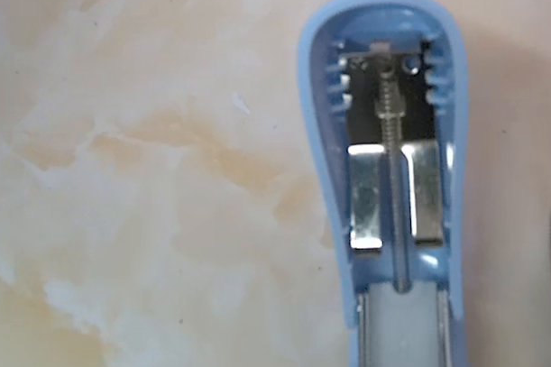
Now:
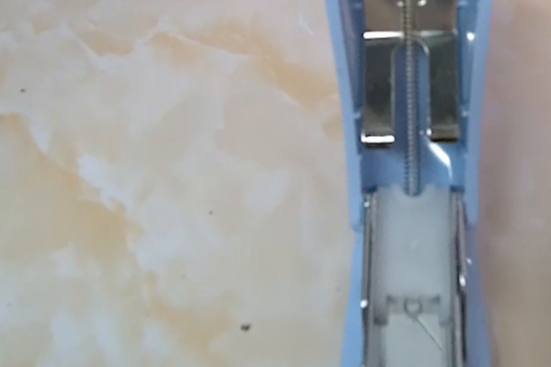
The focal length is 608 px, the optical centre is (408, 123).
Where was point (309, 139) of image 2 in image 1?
[262, 228]
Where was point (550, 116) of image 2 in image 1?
[486, 167]
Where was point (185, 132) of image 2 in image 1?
[142, 240]
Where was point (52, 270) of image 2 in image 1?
out of view
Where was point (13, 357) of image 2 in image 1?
out of view
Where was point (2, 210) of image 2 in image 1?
out of view
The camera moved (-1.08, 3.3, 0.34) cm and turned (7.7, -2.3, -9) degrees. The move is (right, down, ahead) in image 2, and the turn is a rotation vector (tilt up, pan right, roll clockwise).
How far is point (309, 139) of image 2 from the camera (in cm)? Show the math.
Same point in image 1: (262, 228)
Lens distortion: small, but non-square pixels can throw off triangulation
Depth by eye ≈ 13.4 cm
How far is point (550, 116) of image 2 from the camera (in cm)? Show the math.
Same point in image 1: (486, 167)
Lens distortion: small
Without the rotation = (486, 167) rotated by (-7.7, 2.3, 9) degrees = (498, 265)
Shift in y = 265 − 116 = 149 px
Pixels from centre = 265 − 123 = 142 px
Depth = (focal length × move down − pixels from centre × move ahead) ÷ shift = (608 × 3.3 − 142 × 0.34) ÷ 149 = (2006.4 − 48.28) ÷ 149 = 1958.12 ÷ 149 = 13.1 cm
